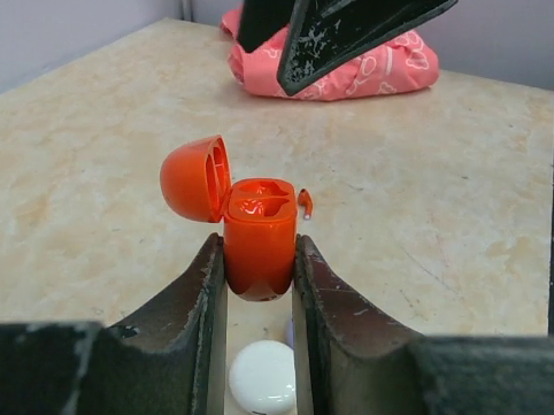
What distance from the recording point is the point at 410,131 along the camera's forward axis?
560 millimetres

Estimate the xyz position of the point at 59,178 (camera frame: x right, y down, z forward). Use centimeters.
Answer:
(-23.4, -3.1, 47.0)

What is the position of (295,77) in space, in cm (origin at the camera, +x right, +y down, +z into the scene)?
(0.8, -5.8, 19.8)

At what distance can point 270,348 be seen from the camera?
30.3cm

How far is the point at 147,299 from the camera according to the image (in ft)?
1.167

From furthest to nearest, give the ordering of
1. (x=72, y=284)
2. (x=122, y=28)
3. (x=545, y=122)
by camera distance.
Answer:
1. (x=122, y=28)
2. (x=545, y=122)
3. (x=72, y=284)

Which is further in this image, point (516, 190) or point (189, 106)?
point (189, 106)

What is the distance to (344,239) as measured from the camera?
16.25 inches

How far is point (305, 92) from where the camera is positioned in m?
0.595

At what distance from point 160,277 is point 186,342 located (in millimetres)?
317

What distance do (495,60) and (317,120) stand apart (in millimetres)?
351

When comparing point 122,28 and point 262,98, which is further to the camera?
point 122,28

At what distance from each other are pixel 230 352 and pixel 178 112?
363mm

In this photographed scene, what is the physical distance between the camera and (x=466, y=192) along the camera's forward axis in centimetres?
47.0

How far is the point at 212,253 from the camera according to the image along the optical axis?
0.123m

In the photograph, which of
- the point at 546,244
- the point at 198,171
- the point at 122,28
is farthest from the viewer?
the point at 122,28

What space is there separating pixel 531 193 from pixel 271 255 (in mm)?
442

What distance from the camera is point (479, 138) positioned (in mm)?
551

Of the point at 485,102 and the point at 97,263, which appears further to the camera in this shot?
the point at 485,102

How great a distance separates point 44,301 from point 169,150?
0.746ft

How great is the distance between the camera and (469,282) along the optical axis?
379 millimetres

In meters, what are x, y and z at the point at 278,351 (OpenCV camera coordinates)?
(0.001, 0.095, 0.301)

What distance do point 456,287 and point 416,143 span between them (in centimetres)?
22.1
